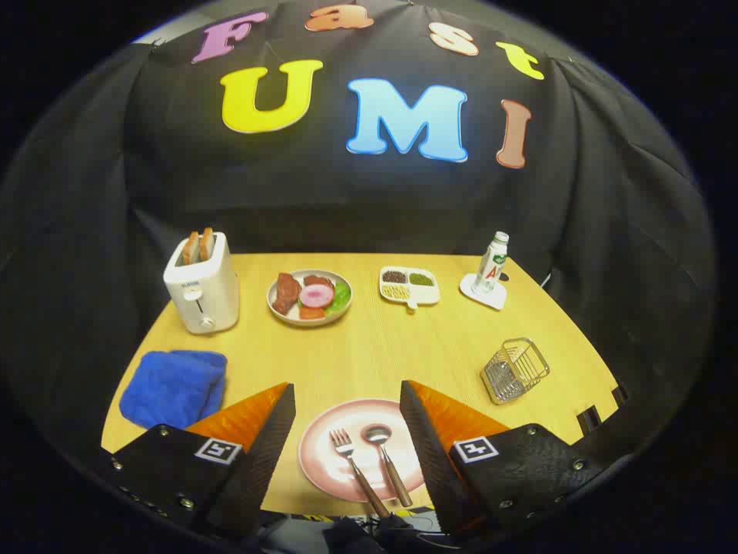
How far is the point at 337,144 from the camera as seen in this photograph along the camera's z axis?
61.1 centimetres

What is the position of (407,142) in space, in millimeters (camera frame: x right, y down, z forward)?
(117, -445, 628)

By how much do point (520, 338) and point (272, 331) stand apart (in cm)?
49.7

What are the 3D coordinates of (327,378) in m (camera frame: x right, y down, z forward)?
(-0.071, 0.203, 0.401)

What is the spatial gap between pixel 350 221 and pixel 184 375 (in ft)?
2.139

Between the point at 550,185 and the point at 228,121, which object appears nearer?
the point at 228,121

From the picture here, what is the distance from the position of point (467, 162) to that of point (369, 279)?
0.528 m

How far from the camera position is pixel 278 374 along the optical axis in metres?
0.394

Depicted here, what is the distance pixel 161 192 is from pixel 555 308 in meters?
1.346

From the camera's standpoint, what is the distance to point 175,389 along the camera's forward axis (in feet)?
0.852

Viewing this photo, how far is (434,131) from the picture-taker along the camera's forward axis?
23.96 inches

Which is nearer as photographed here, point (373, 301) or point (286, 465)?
point (286, 465)

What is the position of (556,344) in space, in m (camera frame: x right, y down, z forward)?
(0.490, 0.190, 0.497)

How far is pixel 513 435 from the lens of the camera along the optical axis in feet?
0.209

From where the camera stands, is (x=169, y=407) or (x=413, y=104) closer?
(x=169, y=407)

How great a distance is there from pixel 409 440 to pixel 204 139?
3.081 feet

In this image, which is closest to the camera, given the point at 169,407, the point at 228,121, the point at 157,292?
the point at 169,407

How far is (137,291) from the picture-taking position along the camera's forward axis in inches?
23.59

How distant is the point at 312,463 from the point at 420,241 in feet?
2.552

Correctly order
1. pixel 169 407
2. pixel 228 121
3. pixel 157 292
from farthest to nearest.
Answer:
pixel 157 292
pixel 228 121
pixel 169 407

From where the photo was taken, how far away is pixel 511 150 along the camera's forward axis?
0.651 metres

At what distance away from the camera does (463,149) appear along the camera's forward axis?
0.649m

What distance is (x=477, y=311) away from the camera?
0.612 meters
